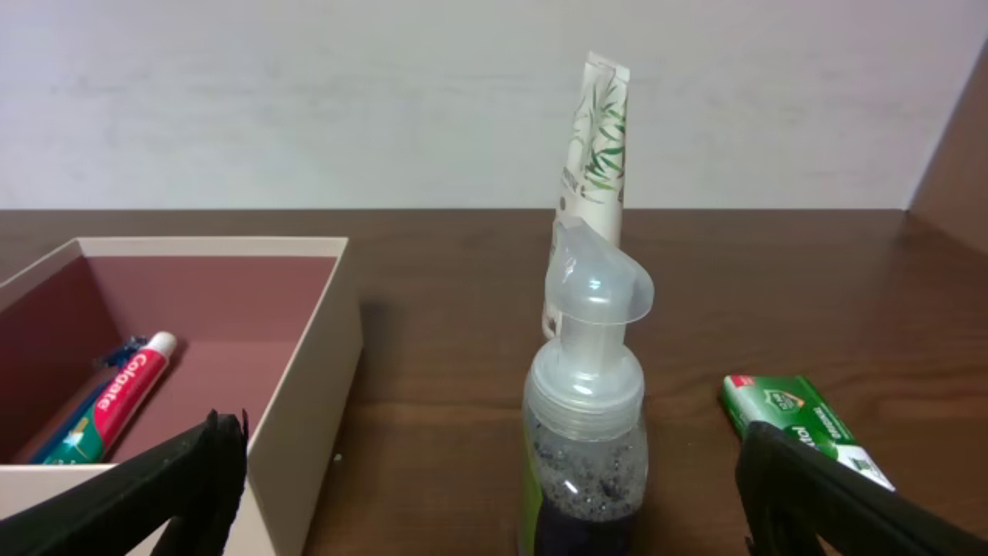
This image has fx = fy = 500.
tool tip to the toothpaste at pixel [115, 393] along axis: 7.1 inches.
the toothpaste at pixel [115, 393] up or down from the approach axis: Down.
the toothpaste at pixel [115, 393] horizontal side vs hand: Left.
